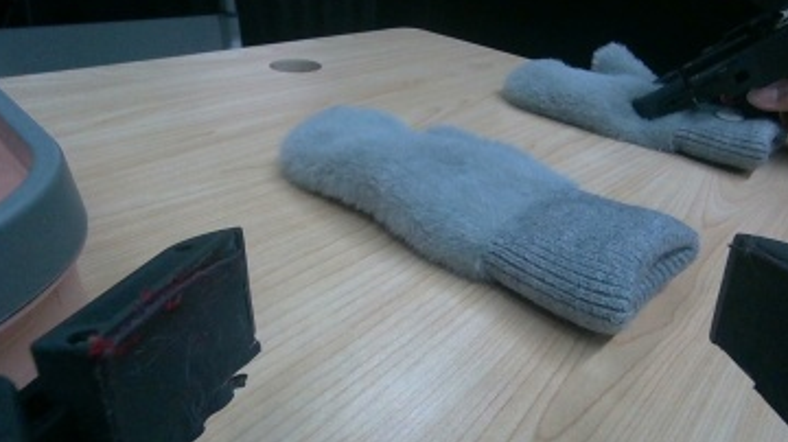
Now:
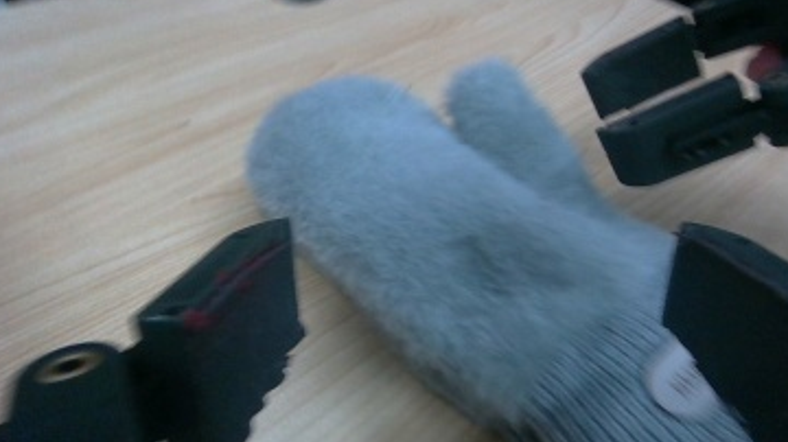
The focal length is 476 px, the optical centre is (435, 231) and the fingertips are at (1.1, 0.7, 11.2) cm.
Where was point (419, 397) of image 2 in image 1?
[425, 268]
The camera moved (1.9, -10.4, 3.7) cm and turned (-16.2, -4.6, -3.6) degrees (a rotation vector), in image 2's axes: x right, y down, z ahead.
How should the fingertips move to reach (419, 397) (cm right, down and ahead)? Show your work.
In image 1: (425, 268)
Lens distortion: small
Corrected for the turn = (425, 268) rotated by (16.2, 4.6, 3.6) degrees = (466, 132)
Parallax in y = 132 - 397 = -265 px
Pixels from centre = 132 - 231 = -99 px
Depth = (focal length · move down - pixels from centre · move ahead) / parallax = (476 · (-10.4) - (-99) · 3.7) / (-265) = (-4950.4 - (-366.3)) / (-265) = -4584.1 / (-265) = 17.3 cm
Right of the camera = (x - centre x) · depth / focal length = (419 - 435) · 17.3 / 476 = -0.6 cm
Down from the camera = (y - centre y) · depth / focal length = (397 - 231) · 17.3 / 476 = 6.0 cm
From the fingertips = (right, down, depth) - fingertips = (-0.6, 6.0, 17.3) - (1.1, 0.7, 11.2) = (-1.7, 5.3, 6.1) cm
Would the fingertips close on that exact spot? no
